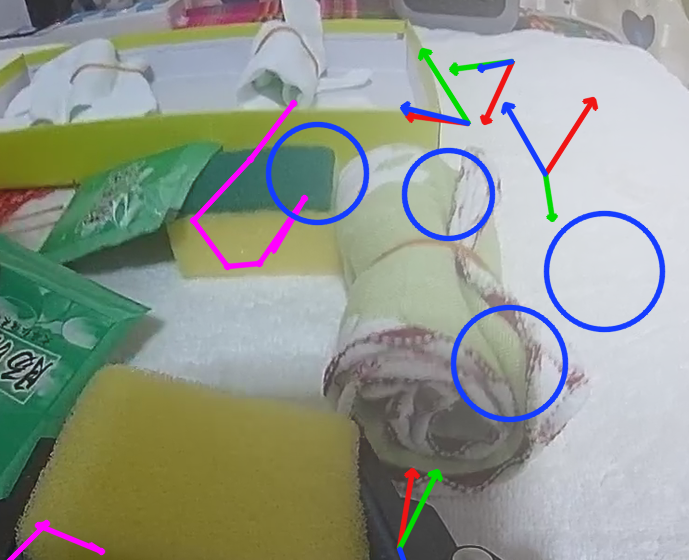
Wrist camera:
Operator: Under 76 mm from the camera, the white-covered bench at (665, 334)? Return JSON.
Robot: {"value": false}
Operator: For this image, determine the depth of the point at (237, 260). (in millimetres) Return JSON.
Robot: {"value_mm": 196}
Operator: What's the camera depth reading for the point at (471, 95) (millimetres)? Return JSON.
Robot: {"value_mm": 328}
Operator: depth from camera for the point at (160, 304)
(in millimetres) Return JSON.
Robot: {"value_mm": 196}
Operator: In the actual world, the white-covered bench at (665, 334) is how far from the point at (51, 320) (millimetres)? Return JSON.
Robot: {"value_mm": 202}
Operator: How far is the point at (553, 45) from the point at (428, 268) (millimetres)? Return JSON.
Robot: {"value_mm": 378}
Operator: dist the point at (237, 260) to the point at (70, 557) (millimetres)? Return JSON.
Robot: {"value_mm": 132}
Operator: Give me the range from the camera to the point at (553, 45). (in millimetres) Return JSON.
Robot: {"value_mm": 425}
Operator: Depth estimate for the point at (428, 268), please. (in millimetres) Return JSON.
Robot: {"value_mm": 139}
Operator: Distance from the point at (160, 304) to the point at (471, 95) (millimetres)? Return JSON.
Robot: {"value_mm": 229}
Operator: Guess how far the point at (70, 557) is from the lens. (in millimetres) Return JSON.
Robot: {"value_mm": 76}
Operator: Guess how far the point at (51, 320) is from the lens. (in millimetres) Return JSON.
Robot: {"value_mm": 153}
